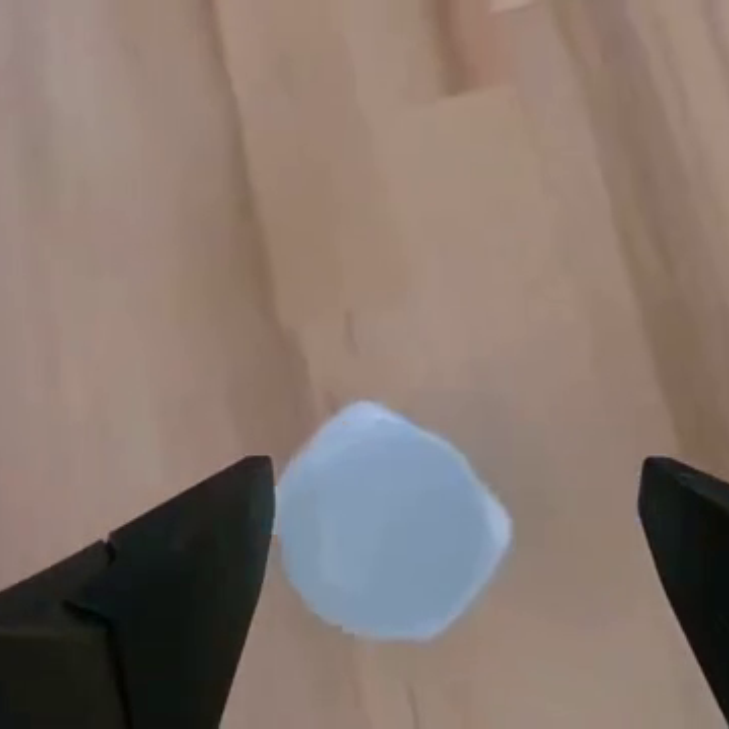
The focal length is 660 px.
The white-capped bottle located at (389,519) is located 2.5 centimeters from the end effector's fingertips.
